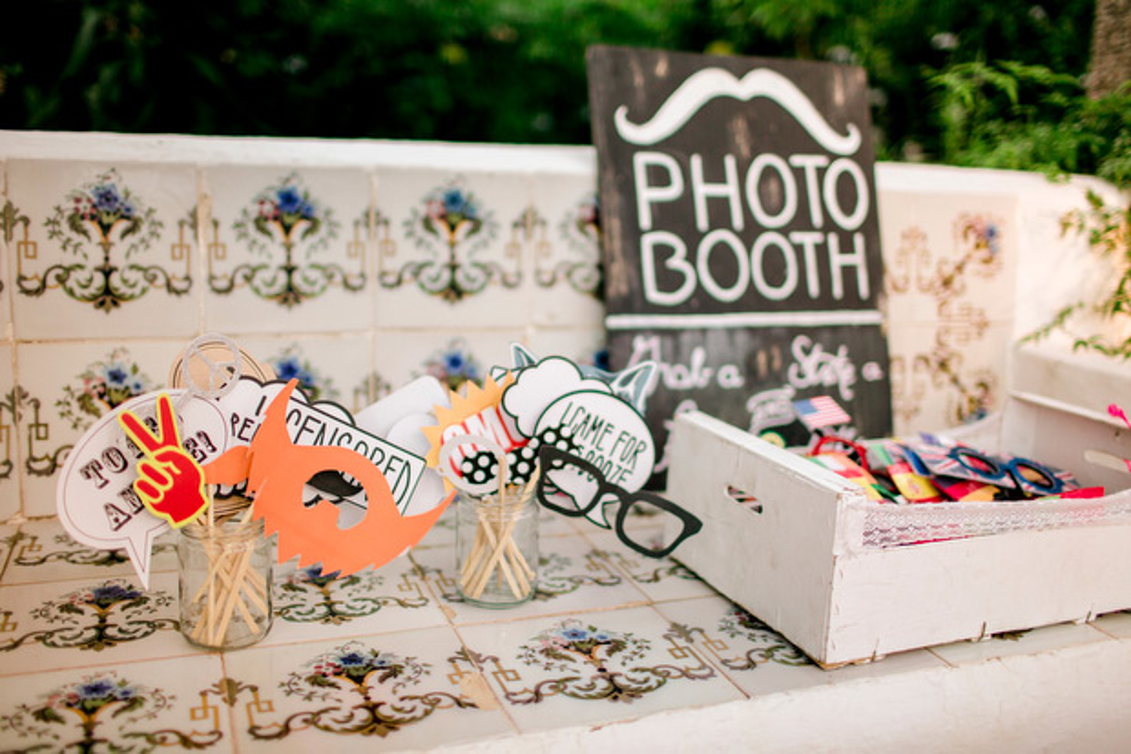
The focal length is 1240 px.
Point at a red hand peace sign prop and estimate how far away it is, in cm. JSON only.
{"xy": [166, 468], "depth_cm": 90.7}
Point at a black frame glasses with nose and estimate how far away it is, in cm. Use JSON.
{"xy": [602, 493], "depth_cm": 104.7}
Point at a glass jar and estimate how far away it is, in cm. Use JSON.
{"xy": [225, 583], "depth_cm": 96.1}
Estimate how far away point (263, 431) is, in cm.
94.6
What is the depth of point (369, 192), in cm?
126.8
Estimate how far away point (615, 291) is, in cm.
132.9
